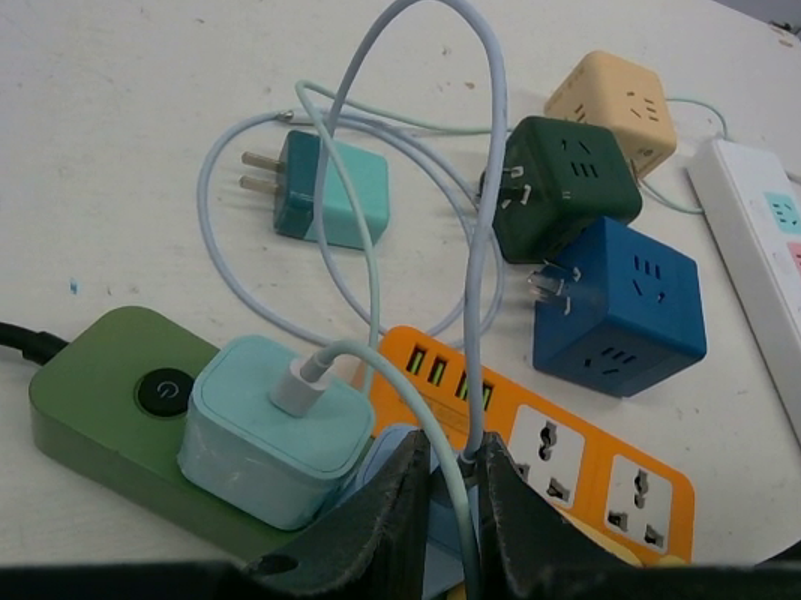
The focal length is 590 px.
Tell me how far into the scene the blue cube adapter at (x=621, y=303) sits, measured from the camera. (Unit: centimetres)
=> 25.2 centimetres
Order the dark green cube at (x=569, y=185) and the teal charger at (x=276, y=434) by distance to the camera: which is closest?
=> the teal charger
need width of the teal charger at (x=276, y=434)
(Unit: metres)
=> 0.045 metres
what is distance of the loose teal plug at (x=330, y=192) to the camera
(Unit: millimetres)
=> 242 millimetres
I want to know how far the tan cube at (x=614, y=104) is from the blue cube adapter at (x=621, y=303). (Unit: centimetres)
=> 13.6 centimetres
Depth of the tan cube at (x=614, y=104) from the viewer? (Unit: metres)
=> 0.322 metres
